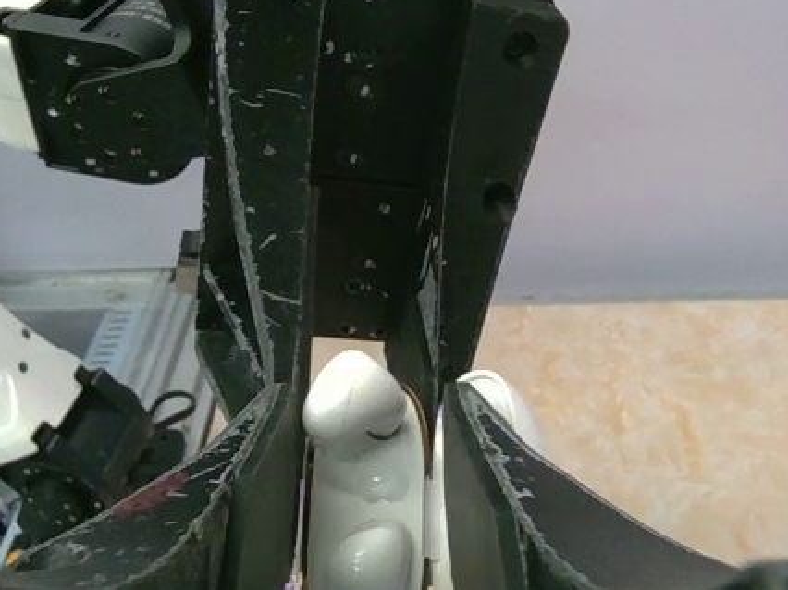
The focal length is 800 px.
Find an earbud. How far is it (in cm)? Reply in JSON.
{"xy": [372, 555], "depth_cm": 13.5}
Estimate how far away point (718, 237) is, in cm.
75.0
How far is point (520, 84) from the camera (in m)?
0.169
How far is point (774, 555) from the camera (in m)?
0.531
